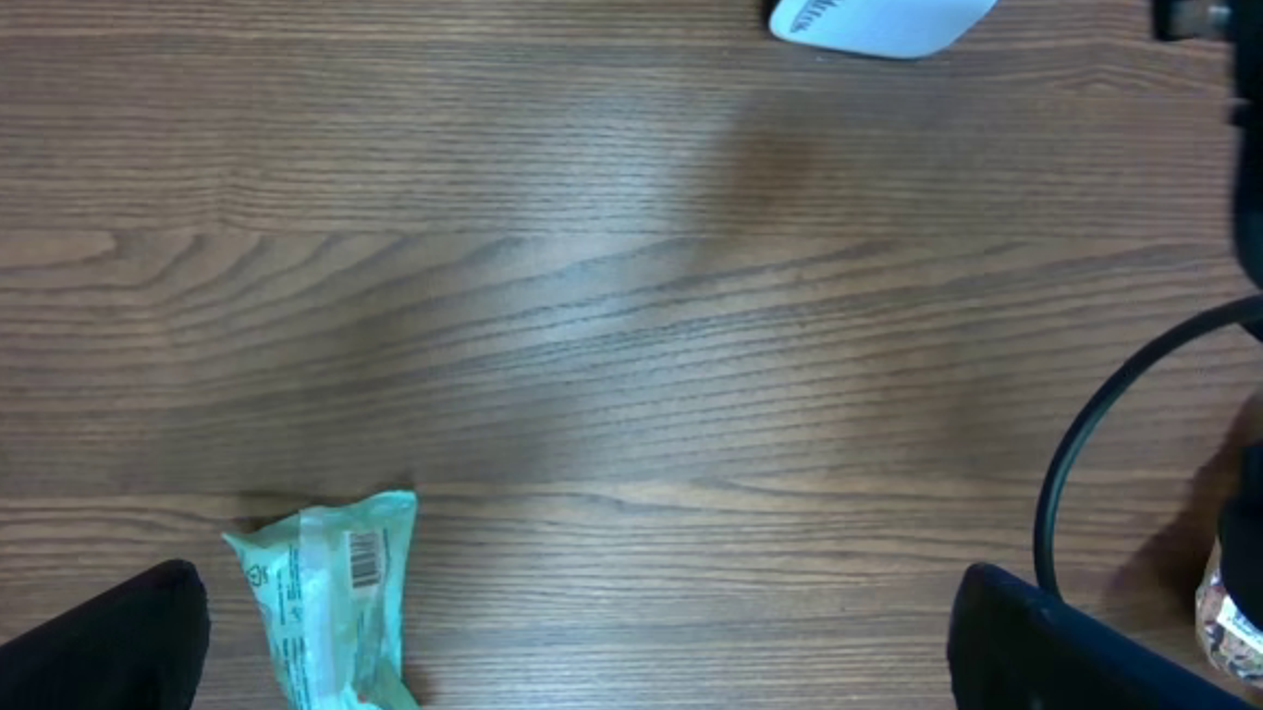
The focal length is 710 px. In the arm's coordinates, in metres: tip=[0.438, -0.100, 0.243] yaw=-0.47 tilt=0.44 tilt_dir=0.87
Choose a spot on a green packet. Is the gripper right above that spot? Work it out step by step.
Green packet: pixel (321, 558)
Spot straight below the gripper: (511, 407)
Gap right in the image ≈ -0.084 m
Gap up in the image ≈ -0.063 m
Image right, in the arm's axes = (cos(yaw), sin(yaw)) = (cos(-0.47), sin(-0.47)) = (0.892, -0.453)
Image up, in the arm's axes = (-sin(yaw), cos(yaw)) = (0.453, 0.892)
Move = gap right * image right + gap up * image up = -0.084 * (0.892, -0.453) + (-0.063) * (0.453, 0.892) = (-0.103, -0.018) m
Target = tip + move = (0.438, -0.100) + (-0.103, -0.018) = (0.335, -0.118) m
Length of the move = sqrt((-0.103)^2 + (-0.018)^2) = 0.105 m
Lined up (within 0.02 m)? 0.105 >= 0.02, so no
